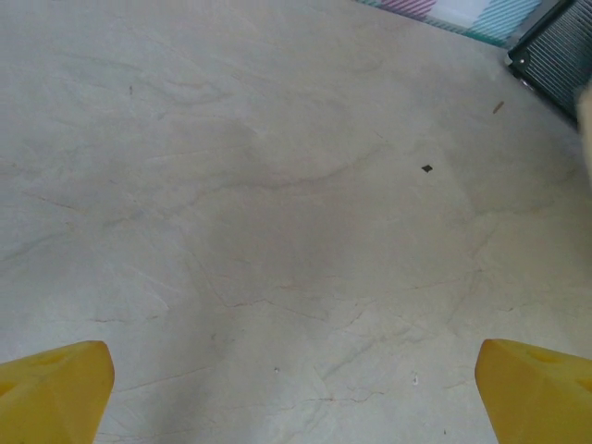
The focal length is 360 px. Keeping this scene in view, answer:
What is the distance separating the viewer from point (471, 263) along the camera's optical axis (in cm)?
42.0

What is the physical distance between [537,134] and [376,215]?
1.179 feet

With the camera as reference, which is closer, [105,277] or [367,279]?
[105,277]

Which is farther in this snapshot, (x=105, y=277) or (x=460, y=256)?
(x=460, y=256)

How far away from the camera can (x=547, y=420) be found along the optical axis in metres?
0.070

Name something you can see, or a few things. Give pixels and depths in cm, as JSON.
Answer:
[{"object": "table", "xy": [277, 185], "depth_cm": 38.0}]

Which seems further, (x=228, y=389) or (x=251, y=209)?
(x=251, y=209)

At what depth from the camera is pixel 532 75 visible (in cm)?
58.8

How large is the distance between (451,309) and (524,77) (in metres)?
0.452

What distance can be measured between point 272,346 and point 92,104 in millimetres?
286

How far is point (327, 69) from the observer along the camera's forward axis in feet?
1.556

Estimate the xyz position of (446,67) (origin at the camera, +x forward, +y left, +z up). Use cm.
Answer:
(56.1, -24.2, 24.2)

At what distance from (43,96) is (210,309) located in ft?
0.836

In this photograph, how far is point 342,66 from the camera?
487 millimetres

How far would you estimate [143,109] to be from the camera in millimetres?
367

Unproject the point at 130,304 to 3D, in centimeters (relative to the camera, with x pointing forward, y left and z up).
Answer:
(29.2, 12.9, -6.6)

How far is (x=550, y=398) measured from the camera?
69mm

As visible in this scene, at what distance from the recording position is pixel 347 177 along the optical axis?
413mm
